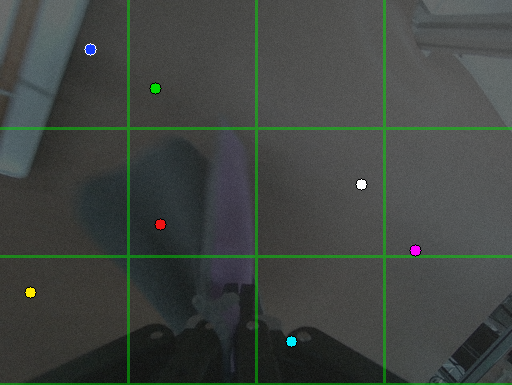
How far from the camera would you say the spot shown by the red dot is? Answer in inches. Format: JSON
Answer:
{"result_in": 9.2}
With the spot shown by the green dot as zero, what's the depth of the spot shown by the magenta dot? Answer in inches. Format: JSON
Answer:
{"result_in": 15.7}
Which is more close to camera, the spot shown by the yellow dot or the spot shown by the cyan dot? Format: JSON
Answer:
{"result": "spot shown by the cyan dot"}
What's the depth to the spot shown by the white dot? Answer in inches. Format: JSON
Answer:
{"result_in": 24.1}
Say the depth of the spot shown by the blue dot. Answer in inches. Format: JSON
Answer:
{"result_in": 13.7}
